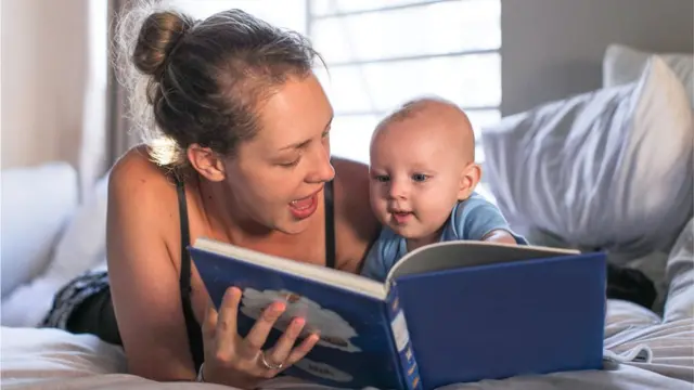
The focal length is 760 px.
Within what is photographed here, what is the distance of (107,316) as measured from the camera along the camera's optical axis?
138 cm

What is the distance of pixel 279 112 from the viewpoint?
98cm

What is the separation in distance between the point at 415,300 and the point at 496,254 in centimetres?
9

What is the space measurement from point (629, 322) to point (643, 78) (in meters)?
0.55

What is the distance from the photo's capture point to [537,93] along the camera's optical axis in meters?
2.05

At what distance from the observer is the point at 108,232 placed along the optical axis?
115 centimetres

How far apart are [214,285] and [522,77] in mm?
1441

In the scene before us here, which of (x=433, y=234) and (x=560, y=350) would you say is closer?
(x=560, y=350)

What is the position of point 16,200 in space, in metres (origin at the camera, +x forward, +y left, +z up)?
(2.04, 0.88, -0.02)

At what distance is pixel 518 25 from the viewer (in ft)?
6.70

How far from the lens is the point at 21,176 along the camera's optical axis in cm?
209

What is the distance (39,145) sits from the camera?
226 cm

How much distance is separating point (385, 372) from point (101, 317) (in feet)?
2.46

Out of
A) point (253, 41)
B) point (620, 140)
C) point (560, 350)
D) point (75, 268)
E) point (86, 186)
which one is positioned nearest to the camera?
point (560, 350)

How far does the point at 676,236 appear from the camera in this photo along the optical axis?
1.60m

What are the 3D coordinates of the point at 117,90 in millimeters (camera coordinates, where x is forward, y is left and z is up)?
(2412, 724, 330)

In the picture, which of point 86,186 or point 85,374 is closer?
point 85,374

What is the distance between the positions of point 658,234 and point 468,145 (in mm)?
734

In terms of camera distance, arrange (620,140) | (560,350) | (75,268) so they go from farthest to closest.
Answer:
(75,268)
(620,140)
(560,350)

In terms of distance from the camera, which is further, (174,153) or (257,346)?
(174,153)

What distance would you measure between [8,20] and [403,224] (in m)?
1.58

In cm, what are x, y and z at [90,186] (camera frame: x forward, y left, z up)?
(233, 78, 2)

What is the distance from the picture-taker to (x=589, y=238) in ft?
5.45
